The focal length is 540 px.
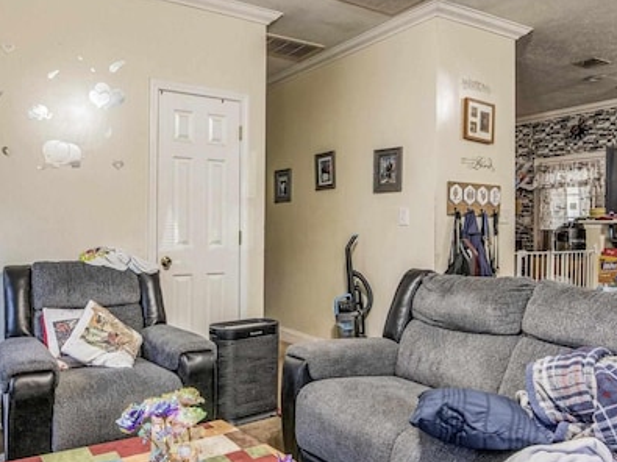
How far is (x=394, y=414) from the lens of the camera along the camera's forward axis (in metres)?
2.04

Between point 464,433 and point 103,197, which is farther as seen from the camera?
point 103,197

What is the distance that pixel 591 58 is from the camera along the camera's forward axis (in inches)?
202

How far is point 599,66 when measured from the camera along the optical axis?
5377 mm

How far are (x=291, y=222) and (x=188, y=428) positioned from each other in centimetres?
394

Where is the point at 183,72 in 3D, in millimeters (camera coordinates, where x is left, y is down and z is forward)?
(856, -1078, 3610)

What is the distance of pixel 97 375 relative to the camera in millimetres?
2313

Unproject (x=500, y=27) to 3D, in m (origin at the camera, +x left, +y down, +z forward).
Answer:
(-1.42, -1.52, 4.26)

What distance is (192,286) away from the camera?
12.0 ft

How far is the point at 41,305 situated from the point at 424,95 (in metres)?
2.91

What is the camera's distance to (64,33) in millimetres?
3136

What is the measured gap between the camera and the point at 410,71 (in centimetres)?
411

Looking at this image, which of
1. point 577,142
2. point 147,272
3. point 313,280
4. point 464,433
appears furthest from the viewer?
point 577,142

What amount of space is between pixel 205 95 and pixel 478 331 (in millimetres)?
2372

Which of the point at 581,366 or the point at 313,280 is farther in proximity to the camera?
the point at 313,280

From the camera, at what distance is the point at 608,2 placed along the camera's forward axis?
3.91 meters

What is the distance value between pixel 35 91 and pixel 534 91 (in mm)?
5261

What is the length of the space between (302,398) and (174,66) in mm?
2377

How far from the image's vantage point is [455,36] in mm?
4026

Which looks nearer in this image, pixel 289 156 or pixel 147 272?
pixel 147 272

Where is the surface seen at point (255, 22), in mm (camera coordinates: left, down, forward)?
(400, -1530, 3965)

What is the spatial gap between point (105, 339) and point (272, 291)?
3.02 m

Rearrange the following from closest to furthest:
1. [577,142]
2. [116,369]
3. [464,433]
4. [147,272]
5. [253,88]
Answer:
[464,433] < [116,369] < [147,272] < [253,88] < [577,142]
